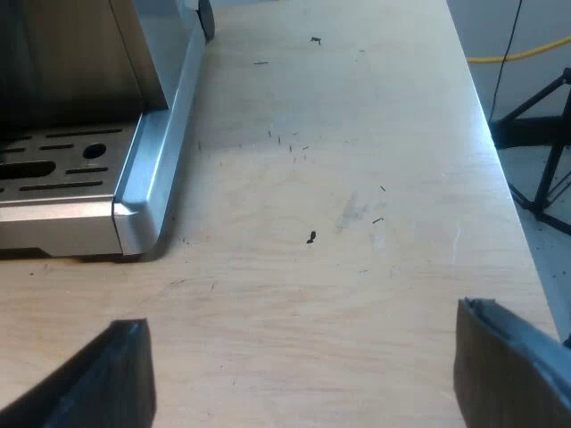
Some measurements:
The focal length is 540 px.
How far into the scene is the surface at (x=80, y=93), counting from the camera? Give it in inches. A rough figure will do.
19
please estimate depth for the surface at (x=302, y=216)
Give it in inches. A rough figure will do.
18
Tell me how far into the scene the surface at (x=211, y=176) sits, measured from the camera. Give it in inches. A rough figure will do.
20
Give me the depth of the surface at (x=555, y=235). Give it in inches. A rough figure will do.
53
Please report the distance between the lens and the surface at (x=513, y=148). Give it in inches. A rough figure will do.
60
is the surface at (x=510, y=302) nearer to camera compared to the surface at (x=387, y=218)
yes
